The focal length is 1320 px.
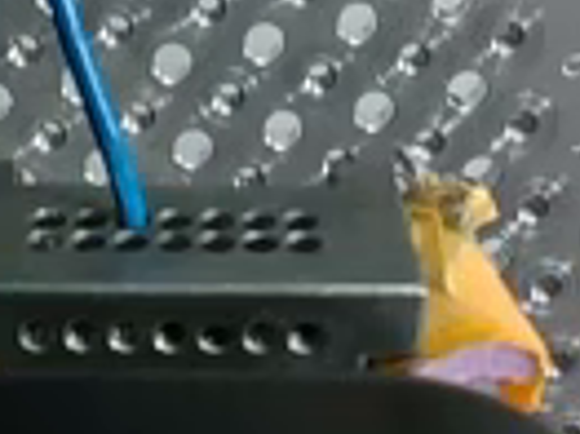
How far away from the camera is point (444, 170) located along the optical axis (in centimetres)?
29.2

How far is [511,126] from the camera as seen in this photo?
0.290 m

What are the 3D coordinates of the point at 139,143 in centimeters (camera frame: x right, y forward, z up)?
(-3.3, 28.5, 1.6)

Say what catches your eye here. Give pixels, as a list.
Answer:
- connector [210, 321]

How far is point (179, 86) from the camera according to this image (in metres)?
0.280

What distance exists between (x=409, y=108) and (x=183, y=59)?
4.9 cm

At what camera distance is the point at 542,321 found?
0.309 meters

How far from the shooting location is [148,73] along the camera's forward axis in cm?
27.8

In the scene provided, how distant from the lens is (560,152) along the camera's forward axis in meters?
0.292

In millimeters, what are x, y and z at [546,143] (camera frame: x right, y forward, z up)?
(55, 291, 16)

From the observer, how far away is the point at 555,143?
0.291 meters

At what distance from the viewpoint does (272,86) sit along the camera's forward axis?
11.08 inches
